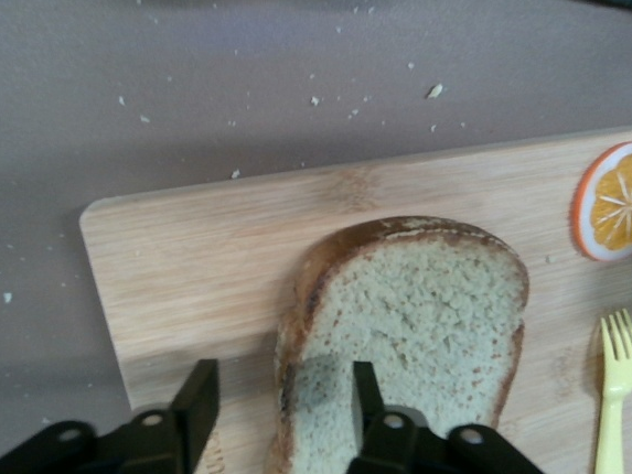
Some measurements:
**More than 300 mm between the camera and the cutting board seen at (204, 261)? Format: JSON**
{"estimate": false}

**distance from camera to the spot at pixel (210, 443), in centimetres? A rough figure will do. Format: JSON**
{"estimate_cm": 18}

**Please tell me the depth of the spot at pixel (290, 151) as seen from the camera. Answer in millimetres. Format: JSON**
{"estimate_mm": 168}

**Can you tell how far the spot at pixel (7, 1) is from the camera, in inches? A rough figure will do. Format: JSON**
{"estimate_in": 5}

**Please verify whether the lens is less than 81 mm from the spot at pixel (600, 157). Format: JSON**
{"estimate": false}

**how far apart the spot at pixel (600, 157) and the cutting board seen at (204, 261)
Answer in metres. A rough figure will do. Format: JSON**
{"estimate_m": 0.18}

